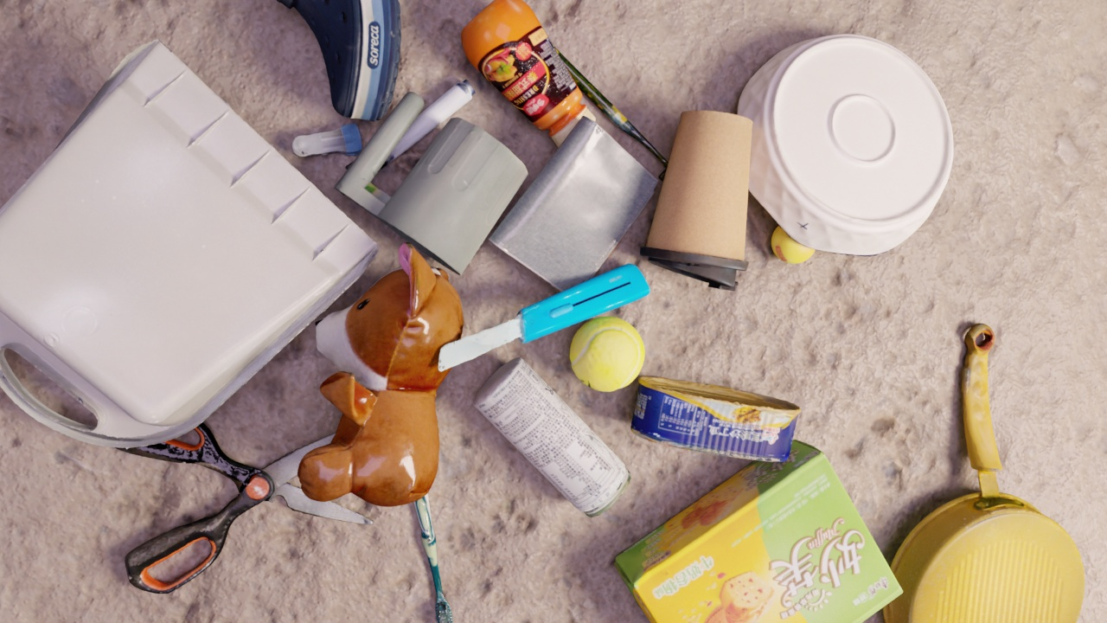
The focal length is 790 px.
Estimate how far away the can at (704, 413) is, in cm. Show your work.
Edge pixels: (634, 405), (794, 435)
True size: about 14.5 cm
Size in pixels = sqrt((794 - 634)^2 + (435 - 405)^2) = 163 px
Depth = focal length * true size / size in pixels = 790 * 14.5 / 163 = 70.3 cm
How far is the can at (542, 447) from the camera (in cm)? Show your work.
Edge pixels: (490, 376), (613, 502)
True size: about 15.3 cm
Size in pixels = sqrt((613 - 490)^2 + (502 - 376)^2) = 176 px
Depth = focal length * true size / size in pixels = 790 * 15.3 / 176 = 68.7 cm
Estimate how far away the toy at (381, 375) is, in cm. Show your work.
Edge pixels: (403, 244), (371, 504)
True size: about 20.6 cm
Size in pixels = sqrt((403 - 371)^2 + (504 - 244)^2) = 262 px
Depth = focal length * true size / size in pixels = 790 * 20.6 / 262 = 62.1 cm
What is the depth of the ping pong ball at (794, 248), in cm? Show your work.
Edge pixels: (772, 233), (810, 258)
True size: about 4.2 cm
Size in pixels = sqrt((810 - 772)^2 + (258 - 233)^2) = 45 px
Depth = focal length * true size / size in pixels = 790 * 4.2 / 45 = 73.7 cm
